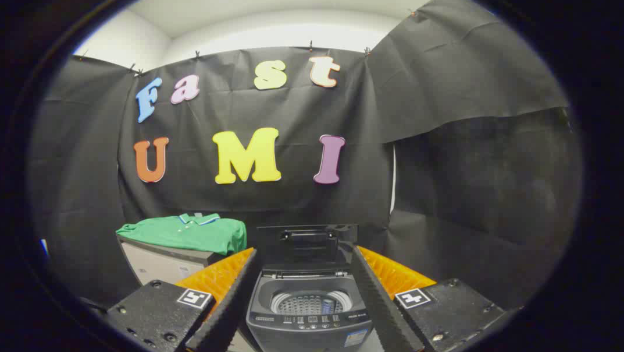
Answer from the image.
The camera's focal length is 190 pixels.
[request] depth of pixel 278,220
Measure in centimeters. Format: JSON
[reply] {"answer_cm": 101.8}
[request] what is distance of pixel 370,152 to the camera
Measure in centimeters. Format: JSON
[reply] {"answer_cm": 102.1}
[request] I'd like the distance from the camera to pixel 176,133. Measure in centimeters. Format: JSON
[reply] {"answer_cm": 92.3}
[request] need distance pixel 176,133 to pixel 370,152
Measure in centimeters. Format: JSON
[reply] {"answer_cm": 120.0}
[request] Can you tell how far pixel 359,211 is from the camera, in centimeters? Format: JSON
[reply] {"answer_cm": 102.8}
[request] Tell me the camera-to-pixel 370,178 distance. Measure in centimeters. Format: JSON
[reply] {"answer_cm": 102.7}
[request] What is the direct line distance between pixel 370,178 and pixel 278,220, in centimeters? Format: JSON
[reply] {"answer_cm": 58.5}
